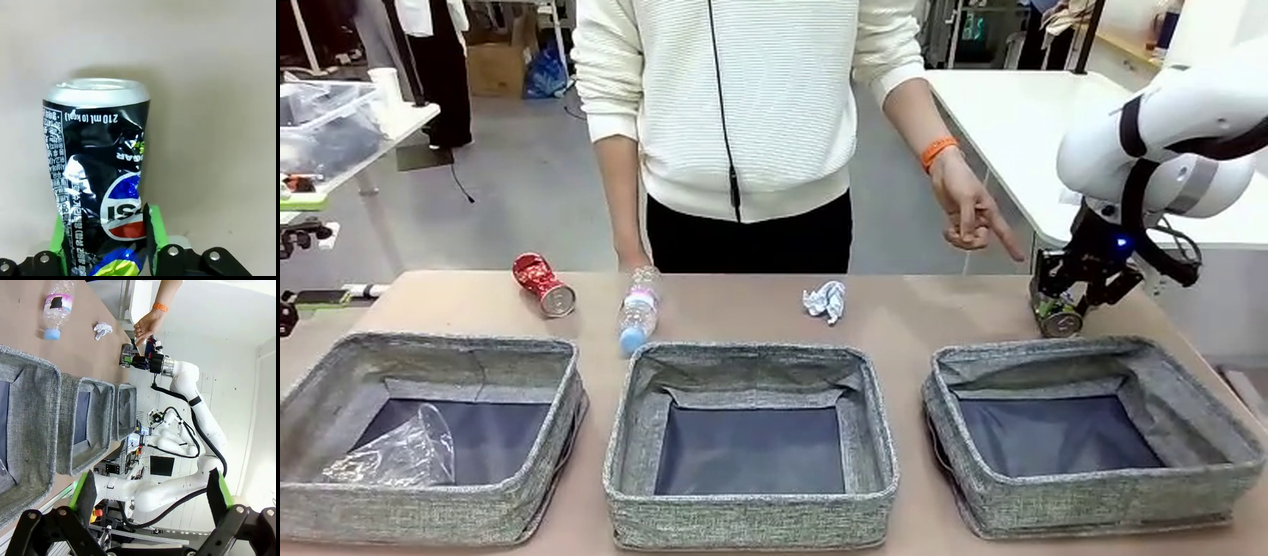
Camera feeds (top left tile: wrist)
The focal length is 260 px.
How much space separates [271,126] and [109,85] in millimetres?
108

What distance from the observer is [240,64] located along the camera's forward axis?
0.143 meters

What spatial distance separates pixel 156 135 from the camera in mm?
157

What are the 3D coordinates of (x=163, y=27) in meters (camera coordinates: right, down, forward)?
(0.015, -0.061, 0.138)

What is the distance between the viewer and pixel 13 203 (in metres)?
0.172

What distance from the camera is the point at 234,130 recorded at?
0.155m

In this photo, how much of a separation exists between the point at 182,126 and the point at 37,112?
0.087m

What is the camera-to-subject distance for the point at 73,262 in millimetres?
120

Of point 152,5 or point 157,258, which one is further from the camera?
point 152,5

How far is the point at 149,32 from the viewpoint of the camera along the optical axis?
139 mm

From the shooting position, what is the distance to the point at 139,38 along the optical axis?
0.459ft

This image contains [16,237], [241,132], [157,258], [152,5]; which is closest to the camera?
[157,258]

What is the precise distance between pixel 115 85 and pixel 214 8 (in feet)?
0.259

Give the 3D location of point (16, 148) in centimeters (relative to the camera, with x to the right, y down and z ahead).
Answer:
(-7.9, 0.6, 16.0)

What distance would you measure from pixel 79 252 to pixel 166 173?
73mm

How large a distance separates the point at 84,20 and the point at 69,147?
7.6 centimetres

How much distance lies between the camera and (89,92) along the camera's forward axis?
0.330 feet

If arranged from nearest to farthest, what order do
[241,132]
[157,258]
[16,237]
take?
[157,258]
[241,132]
[16,237]

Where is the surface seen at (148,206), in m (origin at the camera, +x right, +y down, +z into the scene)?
(0.006, 0.037, 0.138)

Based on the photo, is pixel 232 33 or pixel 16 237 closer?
pixel 232 33

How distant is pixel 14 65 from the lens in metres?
0.144

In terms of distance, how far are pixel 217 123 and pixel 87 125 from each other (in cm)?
8.5

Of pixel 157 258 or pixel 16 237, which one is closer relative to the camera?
pixel 157 258
